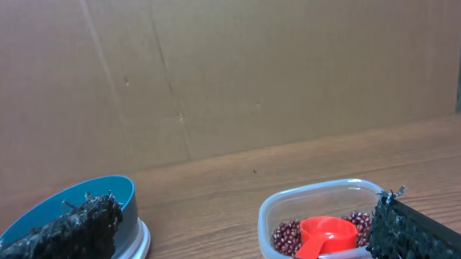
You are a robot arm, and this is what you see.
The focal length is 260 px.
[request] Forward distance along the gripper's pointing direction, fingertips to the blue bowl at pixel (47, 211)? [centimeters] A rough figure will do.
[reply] 22
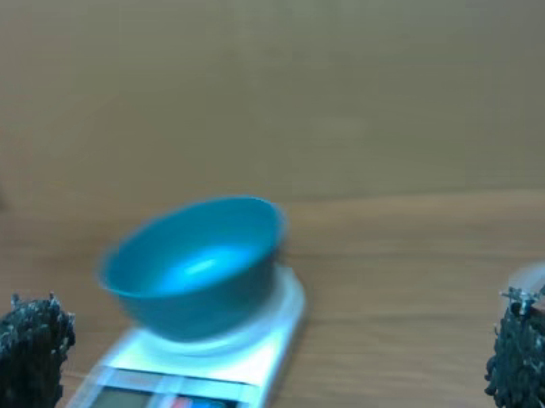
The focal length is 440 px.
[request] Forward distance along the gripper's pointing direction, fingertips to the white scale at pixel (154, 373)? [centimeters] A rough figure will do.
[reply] 19
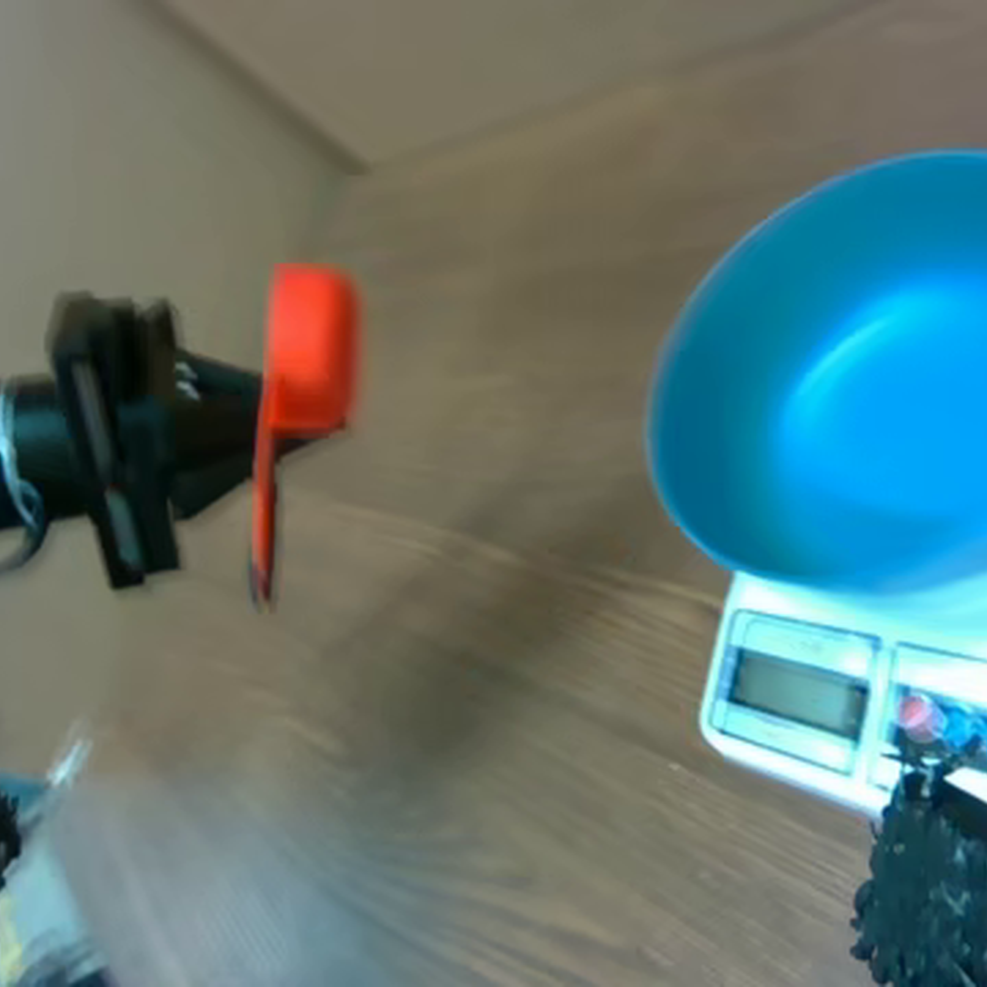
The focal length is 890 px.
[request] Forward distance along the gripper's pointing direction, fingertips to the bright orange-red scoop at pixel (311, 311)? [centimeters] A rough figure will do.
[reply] 24
